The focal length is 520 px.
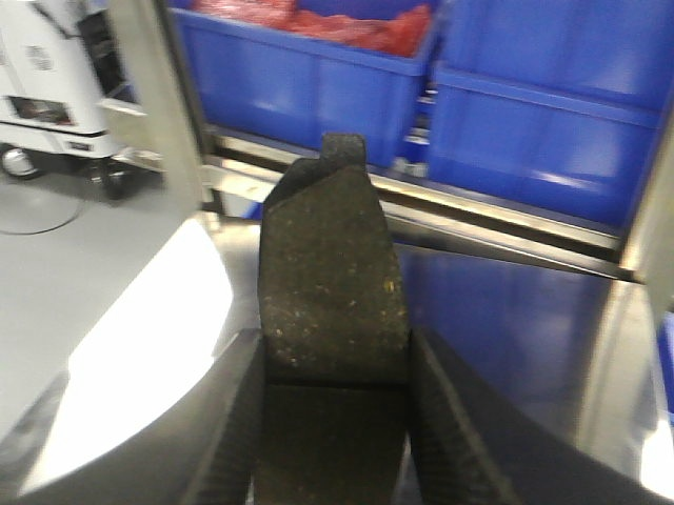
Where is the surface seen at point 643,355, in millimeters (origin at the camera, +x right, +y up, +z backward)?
(326, -127, -554)

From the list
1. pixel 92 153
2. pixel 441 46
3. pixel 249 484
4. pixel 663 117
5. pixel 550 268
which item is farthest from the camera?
pixel 92 153

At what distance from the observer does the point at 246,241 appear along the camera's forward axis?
0.736 metres

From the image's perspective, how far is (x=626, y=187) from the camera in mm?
670

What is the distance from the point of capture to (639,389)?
0.522m

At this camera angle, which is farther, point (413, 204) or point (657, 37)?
point (413, 204)

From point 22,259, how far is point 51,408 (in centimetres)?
180.5

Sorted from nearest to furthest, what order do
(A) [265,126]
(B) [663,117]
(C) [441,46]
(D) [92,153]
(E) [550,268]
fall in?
(B) [663,117] → (E) [550,268] → (C) [441,46] → (A) [265,126] → (D) [92,153]

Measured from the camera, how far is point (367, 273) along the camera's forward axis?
114mm

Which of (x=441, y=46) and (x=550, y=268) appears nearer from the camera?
(x=550, y=268)

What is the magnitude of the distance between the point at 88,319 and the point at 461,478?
194.9 centimetres

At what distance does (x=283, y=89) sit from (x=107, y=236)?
1645 millimetres

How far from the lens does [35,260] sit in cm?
205.9

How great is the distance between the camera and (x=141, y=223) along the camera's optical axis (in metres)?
2.188

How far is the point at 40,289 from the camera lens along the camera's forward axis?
1.927 m

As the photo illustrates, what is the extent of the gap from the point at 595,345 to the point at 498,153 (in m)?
0.273

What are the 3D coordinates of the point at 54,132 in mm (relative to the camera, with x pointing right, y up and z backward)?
(-1144, 422, -2121)

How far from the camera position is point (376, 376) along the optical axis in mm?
114

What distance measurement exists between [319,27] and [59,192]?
1976 millimetres

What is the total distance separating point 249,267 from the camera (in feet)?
2.269

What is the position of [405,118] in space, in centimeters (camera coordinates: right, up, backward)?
(9.7, 16.5, -72.8)

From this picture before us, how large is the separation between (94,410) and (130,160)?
1.562ft

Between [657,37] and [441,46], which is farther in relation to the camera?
[441,46]
